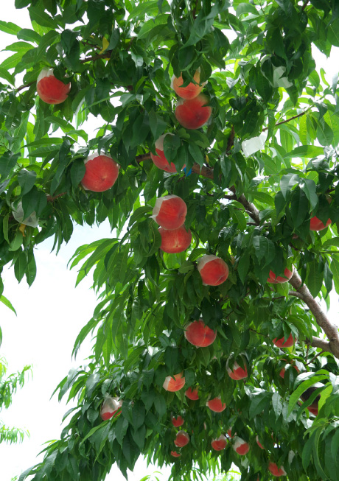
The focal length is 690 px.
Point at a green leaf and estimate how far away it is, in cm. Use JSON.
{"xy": [305, 152], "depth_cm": 166.8}
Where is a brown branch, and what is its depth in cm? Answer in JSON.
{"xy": [288, 119], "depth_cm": 179.3}
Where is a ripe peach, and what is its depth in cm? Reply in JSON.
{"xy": [99, 173], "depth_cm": 153.1}
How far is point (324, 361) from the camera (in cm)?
219.8
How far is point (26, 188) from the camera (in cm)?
149.9
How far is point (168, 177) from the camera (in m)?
1.698
